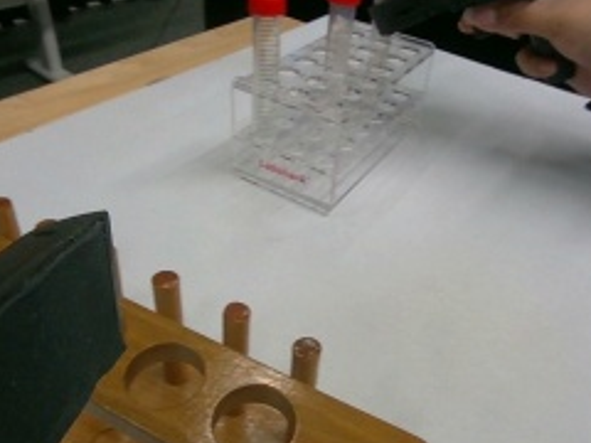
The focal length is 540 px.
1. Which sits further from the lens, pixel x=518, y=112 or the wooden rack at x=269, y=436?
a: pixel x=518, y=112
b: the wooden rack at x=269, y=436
a
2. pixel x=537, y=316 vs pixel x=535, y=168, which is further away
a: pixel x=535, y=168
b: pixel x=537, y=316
a
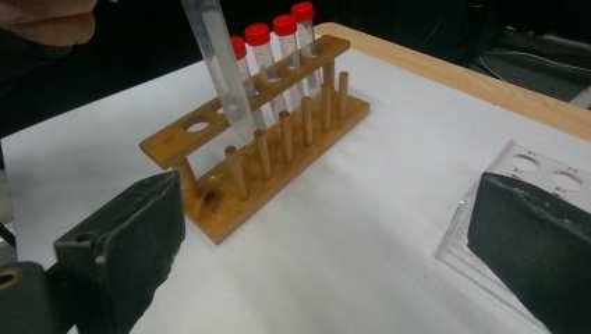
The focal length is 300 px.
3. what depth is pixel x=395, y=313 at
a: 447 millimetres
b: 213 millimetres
b
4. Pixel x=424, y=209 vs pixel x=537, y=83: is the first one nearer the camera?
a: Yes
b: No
a
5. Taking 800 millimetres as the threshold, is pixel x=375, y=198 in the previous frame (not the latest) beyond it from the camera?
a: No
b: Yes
a
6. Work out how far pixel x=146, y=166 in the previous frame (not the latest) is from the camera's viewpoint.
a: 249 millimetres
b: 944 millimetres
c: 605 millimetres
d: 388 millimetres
d
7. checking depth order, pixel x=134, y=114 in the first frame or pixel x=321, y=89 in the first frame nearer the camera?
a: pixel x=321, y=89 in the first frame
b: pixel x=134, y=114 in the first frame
a
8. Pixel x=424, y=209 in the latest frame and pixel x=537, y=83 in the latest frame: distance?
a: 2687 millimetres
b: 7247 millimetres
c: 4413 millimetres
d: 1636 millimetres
d
